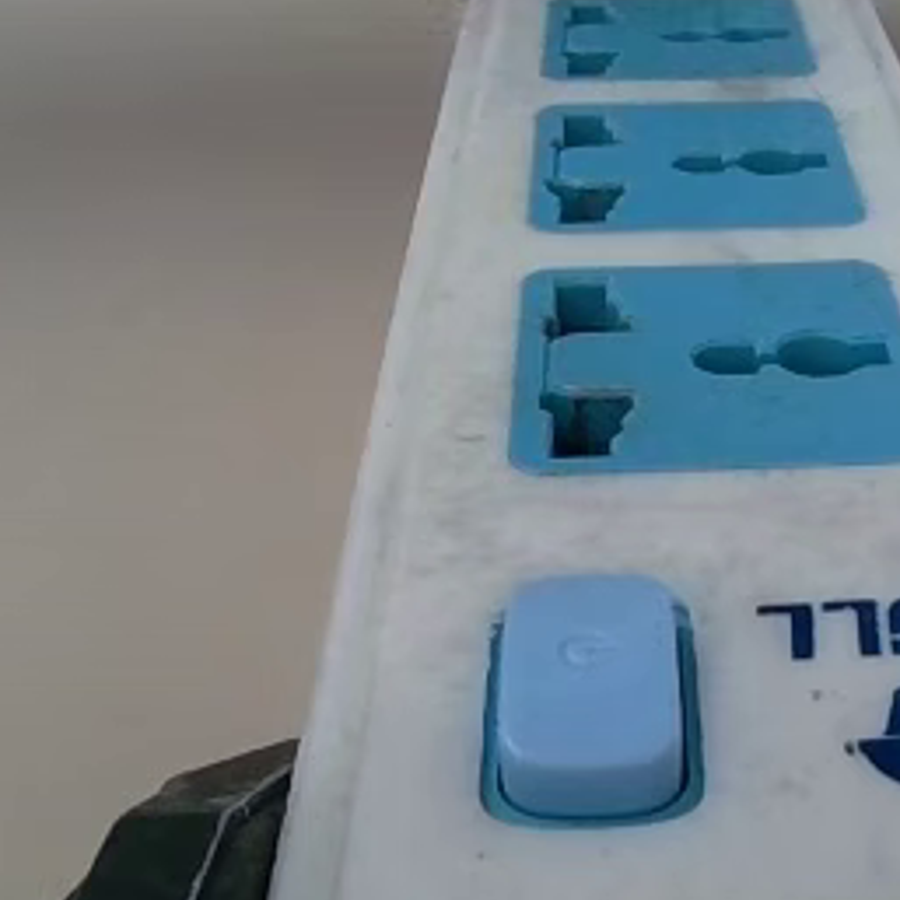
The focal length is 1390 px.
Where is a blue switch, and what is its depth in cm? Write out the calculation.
Location: (583, 695)
Endpoints: (488, 700), (695, 700)
Size in the image = 695 - 488 = 207 px
Actual size ≈ 1.2 cm
Distance = focal length · actual size / size in the image = 1390 · 1.2 / 207 = 8.1 cm
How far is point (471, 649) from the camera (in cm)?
8.5
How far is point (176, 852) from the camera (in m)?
0.073
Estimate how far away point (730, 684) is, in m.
0.082
